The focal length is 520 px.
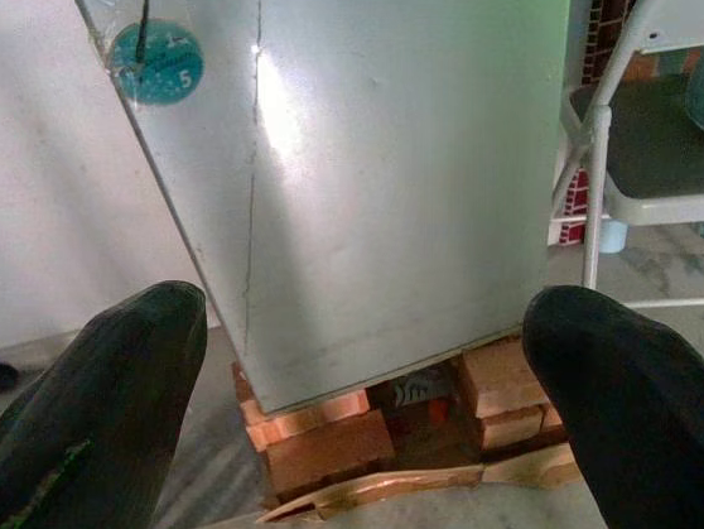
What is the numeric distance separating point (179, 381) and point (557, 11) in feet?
1.76

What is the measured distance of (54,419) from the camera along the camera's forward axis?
0.06 metres

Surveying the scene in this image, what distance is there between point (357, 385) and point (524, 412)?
25.3cm

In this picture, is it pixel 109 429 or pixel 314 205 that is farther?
pixel 314 205

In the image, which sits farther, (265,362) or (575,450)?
(265,362)

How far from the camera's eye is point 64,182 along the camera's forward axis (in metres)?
0.93

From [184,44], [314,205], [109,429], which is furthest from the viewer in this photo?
[314,205]

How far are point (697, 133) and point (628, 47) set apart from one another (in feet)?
0.86

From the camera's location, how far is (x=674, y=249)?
1148mm

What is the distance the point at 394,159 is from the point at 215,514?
0.65 m

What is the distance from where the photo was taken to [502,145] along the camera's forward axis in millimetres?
566

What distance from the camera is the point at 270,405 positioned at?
68.5 centimetres

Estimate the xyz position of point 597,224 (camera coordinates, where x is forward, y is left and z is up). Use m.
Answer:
(0.745, -0.351, 0.057)

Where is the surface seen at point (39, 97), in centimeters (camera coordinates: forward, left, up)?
(84.3, 51.4, 27.4)

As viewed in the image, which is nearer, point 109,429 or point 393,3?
point 109,429

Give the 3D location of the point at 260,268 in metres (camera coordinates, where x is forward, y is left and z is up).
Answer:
(0.558, 0.099, -0.004)

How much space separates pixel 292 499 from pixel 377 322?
1.066 ft

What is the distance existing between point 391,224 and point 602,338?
1.651 feet

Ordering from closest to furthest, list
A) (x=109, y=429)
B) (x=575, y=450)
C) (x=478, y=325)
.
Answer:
1. (x=109, y=429)
2. (x=575, y=450)
3. (x=478, y=325)

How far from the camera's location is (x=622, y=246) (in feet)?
3.82

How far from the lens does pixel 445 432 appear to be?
0.86 m

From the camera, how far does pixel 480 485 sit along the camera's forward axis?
0.80 m

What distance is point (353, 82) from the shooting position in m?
0.48
